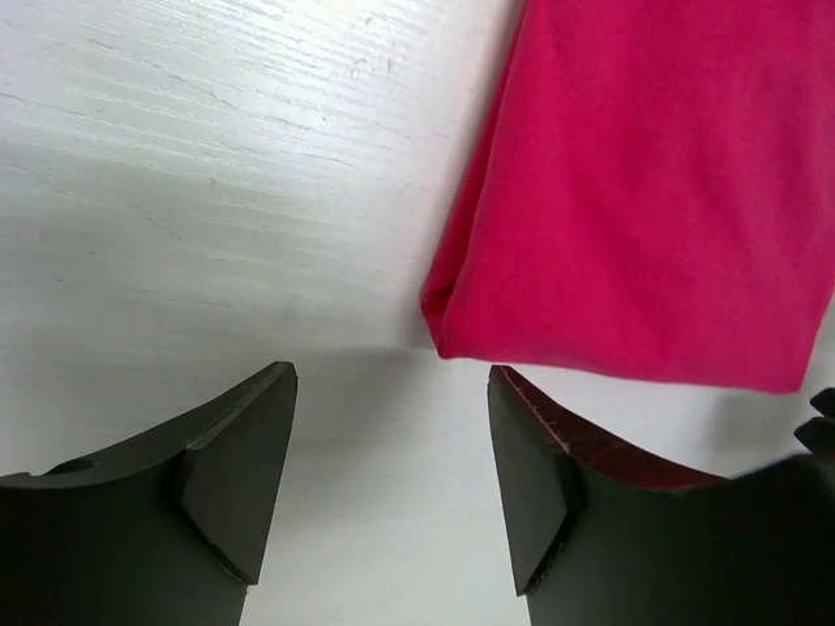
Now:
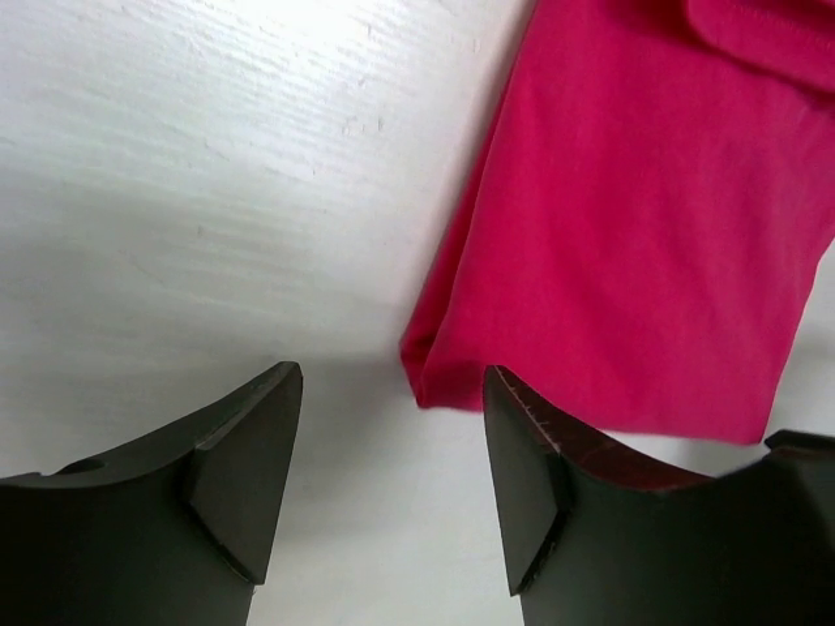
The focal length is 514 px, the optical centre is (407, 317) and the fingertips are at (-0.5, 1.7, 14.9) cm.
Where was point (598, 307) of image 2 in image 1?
[623, 253]
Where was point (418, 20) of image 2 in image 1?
out of view
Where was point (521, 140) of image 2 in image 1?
[539, 76]
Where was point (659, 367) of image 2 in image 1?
[689, 315]
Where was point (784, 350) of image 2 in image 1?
[826, 292]
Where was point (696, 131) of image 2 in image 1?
[728, 56]
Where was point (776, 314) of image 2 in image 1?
[818, 254]
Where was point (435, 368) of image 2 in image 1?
[454, 319]
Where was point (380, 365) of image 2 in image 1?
[399, 319]
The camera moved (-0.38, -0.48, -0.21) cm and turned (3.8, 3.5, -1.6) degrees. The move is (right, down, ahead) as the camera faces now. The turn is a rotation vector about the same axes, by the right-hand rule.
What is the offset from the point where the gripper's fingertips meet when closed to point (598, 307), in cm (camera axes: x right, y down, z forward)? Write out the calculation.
Match in image 1: (623, 253)
Lens distortion: small
Corrected for the turn = (623, 253) rotated by (-3.8, -3.5, 1.6) degrees = (587, 294)
Shift in y = 294 - 307 = -13 px
Pixels from centre = 294 - 317 = -23 px
Depth = (focal length * move down - pixels from centre * move ahead) / shift = (514 * (-0.48) - (-23) * (-0.21)) / (-13) = (-246.72 - 4.83) / (-13) = -251.55 / (-13) = 19.4 cm
Right of the camera = (x - centre x) * depth / focal length = (598 - 407) * 19.4 / 514 = 7.2 cm
Down from the camera = (y - centre y) * depth / focal length = (307 - 317) * 19.4 / 514 = -0.4 cm
Offset = (right, down, depth) - fingertips = (7.2, -0.4, 19.4) - (-0.5, 1.7, 14.9) = (7.7, -2.1, 4.5) cm
Between the fingers? no
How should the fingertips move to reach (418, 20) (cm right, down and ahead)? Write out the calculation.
Match in image 1: out of view, so can't triangulate
Depth ≈ 13.7 cm
Right of the camera = (x - centre x) * depth / focal length = (418 - 407) * 13.7 / 514 = 0.3 cm
Down from the camera = (y - centre y) * depth / focal length = (20 - 317) * 13.7 / 514 = -7.9 cm
Offset = (right, down, depth) - fingertips = (0.3, -7.9, 13.7) - (-0.5, 1.7, 14.9) = (0.8, -9.6, -1.2) cm
Between the fingers? no
